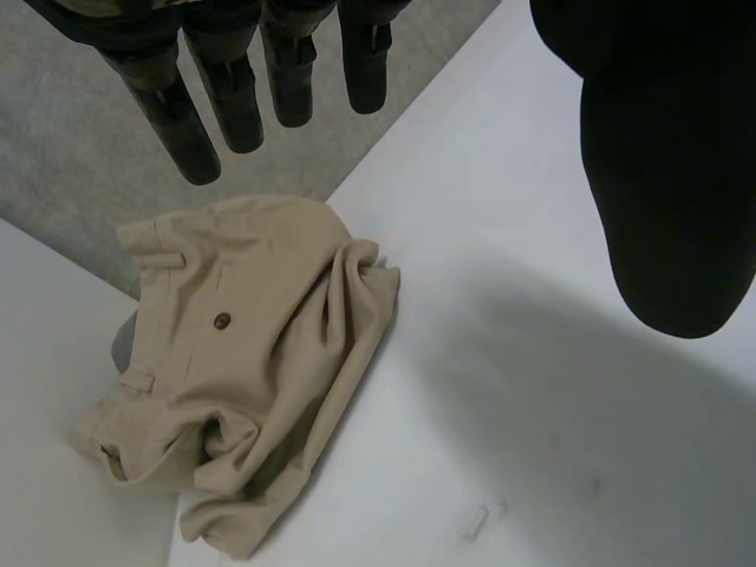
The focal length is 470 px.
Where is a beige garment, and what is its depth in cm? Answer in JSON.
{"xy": [266, 307], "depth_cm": 36.1}
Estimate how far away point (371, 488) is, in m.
0.251
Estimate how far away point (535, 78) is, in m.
0.404
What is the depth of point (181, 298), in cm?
42.9
